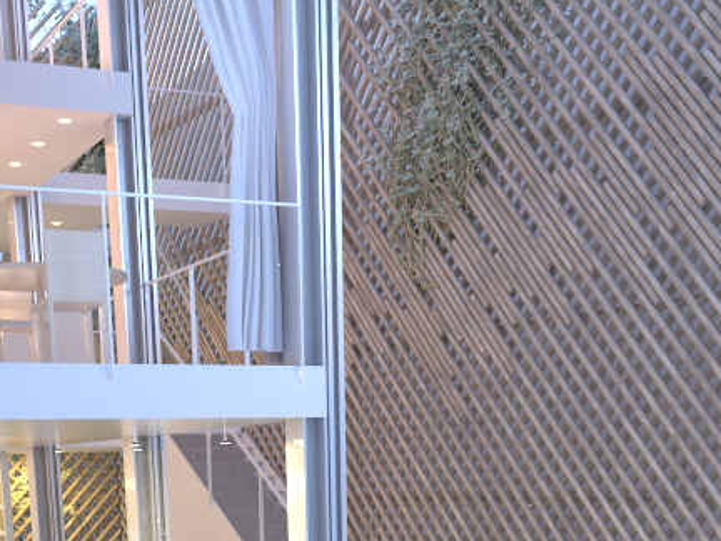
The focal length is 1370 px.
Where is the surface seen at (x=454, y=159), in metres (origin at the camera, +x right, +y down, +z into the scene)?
(0.44, -0.46, 7.18)

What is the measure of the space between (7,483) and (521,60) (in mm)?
4325

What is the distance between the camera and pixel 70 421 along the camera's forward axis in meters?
4.66

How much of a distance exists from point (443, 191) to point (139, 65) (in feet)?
5.02

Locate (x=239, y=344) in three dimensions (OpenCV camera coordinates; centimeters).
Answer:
(-40, 23, 484)

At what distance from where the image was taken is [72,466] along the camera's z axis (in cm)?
1027

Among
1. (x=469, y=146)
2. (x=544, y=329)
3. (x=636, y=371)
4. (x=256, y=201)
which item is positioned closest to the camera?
(x=256, y=201)

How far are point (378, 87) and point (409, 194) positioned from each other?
630mm

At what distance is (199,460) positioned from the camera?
8.47 meters

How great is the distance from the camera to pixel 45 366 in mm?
4443

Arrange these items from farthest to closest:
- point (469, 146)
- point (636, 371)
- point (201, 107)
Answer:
point (201, 107) → point (469, 146) → point (636, 371)

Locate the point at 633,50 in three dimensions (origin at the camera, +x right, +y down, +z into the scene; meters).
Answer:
(1.08, -0.79, 6.27)

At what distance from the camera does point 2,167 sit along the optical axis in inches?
299

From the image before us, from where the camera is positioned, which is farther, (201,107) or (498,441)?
(201,107)

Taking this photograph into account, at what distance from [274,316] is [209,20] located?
0.89m

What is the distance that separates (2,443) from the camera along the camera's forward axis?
23.5 feet

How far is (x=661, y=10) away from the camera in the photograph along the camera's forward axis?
617 centimetres

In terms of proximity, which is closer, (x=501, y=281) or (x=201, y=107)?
(x=501, y=281)

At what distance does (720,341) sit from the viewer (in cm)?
569

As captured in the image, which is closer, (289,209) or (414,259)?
(289,209)

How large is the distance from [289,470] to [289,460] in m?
0.03

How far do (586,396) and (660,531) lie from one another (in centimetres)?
73

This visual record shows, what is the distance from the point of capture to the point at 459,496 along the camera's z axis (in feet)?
22.9
